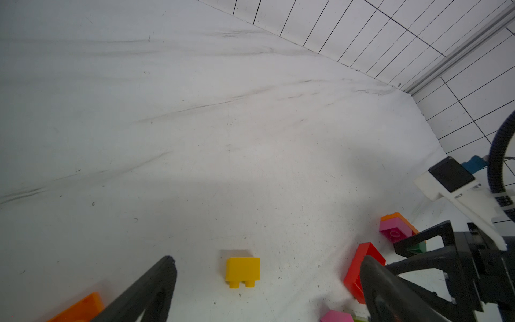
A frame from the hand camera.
Tip to tip, the yellow brick at (243, 270) measures about 3.4 cm.
The yellow brick at (243, 270) sits 17.6 cm from the camera.
The estimated depth of the orange brick at (81, 308) from the camera is 12.5 cm.
